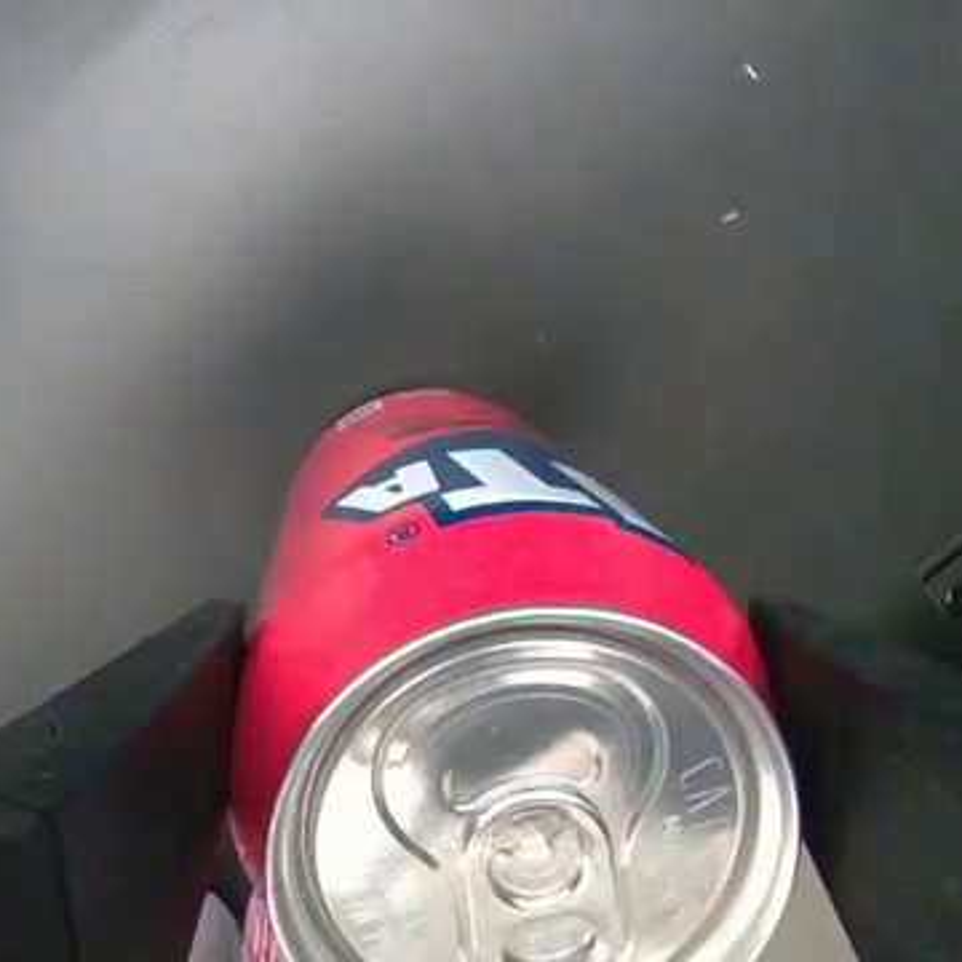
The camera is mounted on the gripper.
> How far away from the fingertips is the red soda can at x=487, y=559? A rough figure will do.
From the end effector fingertips to the red soda can at x=487, y=559 it is 3 centimeters.
